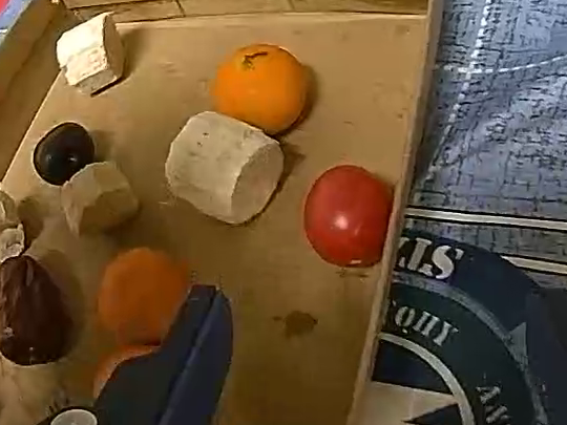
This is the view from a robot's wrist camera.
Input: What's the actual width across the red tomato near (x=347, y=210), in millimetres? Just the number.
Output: 27
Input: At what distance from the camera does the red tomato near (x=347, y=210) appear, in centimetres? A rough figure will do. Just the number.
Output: 19
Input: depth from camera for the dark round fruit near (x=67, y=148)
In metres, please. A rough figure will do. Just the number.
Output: 0.24
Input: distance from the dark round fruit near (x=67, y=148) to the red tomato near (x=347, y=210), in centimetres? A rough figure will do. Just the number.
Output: 13
